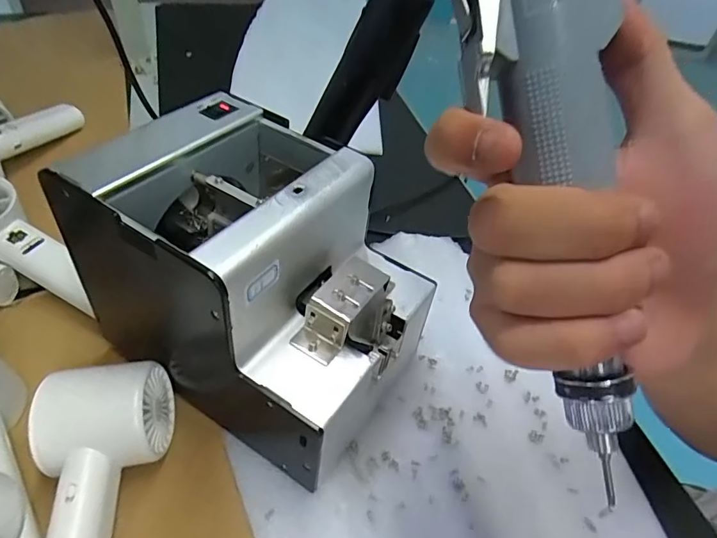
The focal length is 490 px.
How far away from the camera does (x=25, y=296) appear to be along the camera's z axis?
1.220 feet

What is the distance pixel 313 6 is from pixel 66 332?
2.284 ft

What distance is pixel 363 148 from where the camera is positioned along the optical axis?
53.9 cm

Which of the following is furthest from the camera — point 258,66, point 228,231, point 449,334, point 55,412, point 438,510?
point 258,66

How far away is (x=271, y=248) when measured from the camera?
225 millimetres

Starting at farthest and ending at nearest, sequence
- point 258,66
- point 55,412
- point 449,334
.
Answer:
point 258,66 → point 449,334 → point 55,412

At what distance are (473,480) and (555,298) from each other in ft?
0.63

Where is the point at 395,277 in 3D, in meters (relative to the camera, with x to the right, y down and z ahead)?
(0.023, 0.005, 0.303)

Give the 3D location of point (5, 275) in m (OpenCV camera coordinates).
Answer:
(-0.256, 0.004, 0.352)

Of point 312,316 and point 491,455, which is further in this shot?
point 491,455

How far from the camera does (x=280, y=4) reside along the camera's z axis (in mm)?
845

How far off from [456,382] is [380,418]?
0.06 metres

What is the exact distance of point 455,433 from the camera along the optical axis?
31.5 centimetres

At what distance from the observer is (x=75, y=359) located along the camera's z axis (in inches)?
13.24

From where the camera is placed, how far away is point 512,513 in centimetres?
28.1

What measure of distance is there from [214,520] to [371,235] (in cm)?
27.0

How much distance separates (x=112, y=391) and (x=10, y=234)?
18.2 cm

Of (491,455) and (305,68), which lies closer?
(491,455)

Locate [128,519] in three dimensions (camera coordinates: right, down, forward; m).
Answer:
(-0.122, 0.132, 0.257)

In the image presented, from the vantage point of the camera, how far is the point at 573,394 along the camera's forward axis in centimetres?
16.0

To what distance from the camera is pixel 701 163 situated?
15.6 cm

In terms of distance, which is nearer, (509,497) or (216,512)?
(216,512)

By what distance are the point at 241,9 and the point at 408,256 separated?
558 millimetres
